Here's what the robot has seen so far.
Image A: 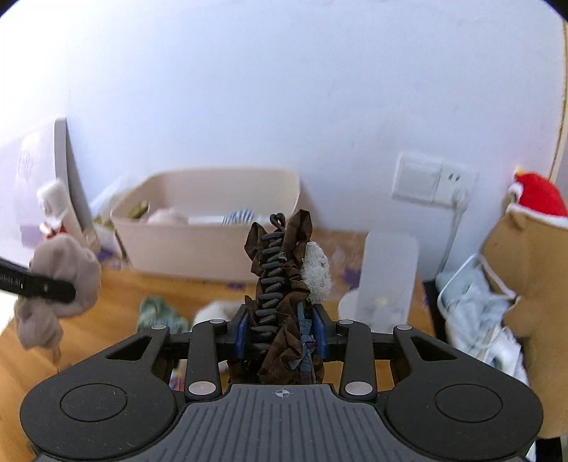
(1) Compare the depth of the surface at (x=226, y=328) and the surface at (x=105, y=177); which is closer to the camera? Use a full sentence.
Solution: Between the surface at (x=226, y=328) and the surface at (x=105, y=177), the lens is nearest to the surface at (x=226, y=328).
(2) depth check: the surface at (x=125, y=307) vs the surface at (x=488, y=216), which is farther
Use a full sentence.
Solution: Of the two, the surface at (x=125, y=307) and the surface at (x=488, y=216), the farther is the surface at (x=488, y=216).
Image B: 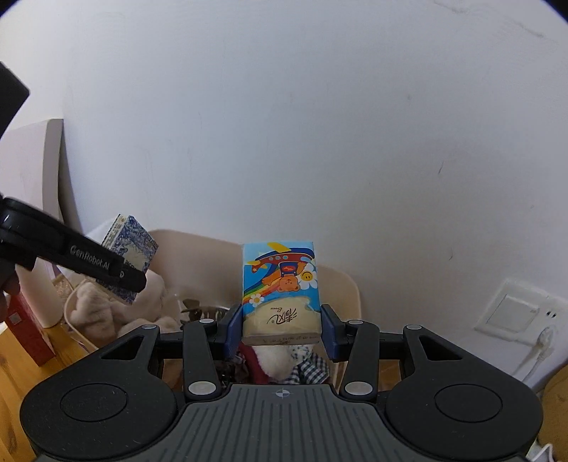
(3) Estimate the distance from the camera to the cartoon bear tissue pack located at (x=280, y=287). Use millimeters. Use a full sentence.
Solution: The camera is separated from the cartoon bear tissue pack located at (x=280, y=287) by 128 mm.
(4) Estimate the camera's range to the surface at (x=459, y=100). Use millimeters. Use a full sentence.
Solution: From the viewpoint of this photo, the surface at (x=459, y=100) is 178 mm away.
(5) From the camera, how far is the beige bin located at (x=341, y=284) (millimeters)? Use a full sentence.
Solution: Measured from the camera, the beige bin located at (x=341, y=284) is 306 mm away.
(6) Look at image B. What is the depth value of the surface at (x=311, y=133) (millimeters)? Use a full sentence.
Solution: The surface at (x=311, y=133) appears at a camera distance of 250 mm.
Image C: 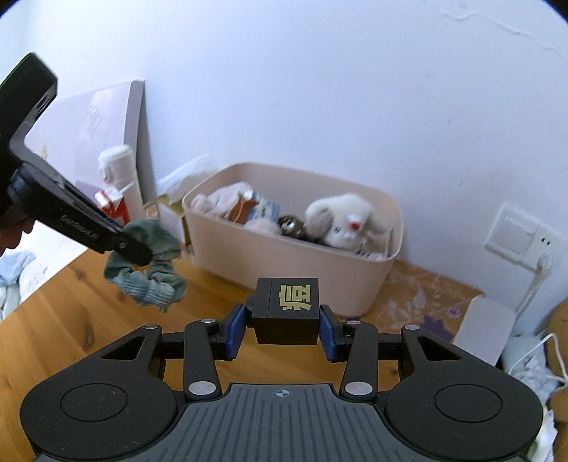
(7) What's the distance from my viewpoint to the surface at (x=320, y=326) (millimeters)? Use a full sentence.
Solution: The surface at (x=320, y=326) appears at a camera distance of 118 mm.
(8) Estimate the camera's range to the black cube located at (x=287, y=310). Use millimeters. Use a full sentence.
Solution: Along the camera's viewing axis, the black cube located at (x=287, y=310) is 120 mm out.
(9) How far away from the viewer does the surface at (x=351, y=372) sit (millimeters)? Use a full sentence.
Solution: The surface at (x=351, y=372) sits 65 mm from the camera.
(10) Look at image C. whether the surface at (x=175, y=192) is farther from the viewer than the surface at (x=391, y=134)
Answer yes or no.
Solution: Yes.
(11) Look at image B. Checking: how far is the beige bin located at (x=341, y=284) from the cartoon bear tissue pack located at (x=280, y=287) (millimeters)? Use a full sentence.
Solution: The beige bin located at (x=341, y=284) and the cartoon bear tissue pack located at (x=280, y=287) are 193 mm apart.
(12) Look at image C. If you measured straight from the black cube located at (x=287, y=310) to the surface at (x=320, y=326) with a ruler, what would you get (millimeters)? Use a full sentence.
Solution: Measured point to point, the black cube located at (x=287, y=310) and the surface at (x=320, y=326) are 17 mm apart.
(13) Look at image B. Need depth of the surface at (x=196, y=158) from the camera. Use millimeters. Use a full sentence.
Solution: Measured from the camera, the surface at (x=196, y=158) is 311 mm away.
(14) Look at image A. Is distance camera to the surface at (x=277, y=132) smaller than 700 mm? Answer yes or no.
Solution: Yes.
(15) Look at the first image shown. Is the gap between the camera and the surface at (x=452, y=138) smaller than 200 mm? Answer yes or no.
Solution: No.
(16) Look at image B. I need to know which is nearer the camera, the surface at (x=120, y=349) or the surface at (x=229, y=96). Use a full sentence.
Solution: When the surface at (x=120, y=349) and the surface at (x=229, y=96) are compared by distance to the camera, the closer is the surface at (x=120, y=349).
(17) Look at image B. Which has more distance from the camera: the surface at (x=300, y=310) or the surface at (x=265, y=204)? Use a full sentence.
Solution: Given the surface at (x=265, y=204) and the surface at (x=300, y=310), the farther one from the lens is the surface at (x=265, y=204).
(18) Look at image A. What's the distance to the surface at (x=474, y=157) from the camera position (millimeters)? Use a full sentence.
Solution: The surface at (x=474, y=157) appears at a camera distance of 366 mm.
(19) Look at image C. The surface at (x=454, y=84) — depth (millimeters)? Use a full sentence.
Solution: As far as I can tell, the surface at (x=454, y=84) is 263 mm from the camera.
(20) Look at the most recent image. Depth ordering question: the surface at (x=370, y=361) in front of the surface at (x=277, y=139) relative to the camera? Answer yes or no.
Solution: Yes.
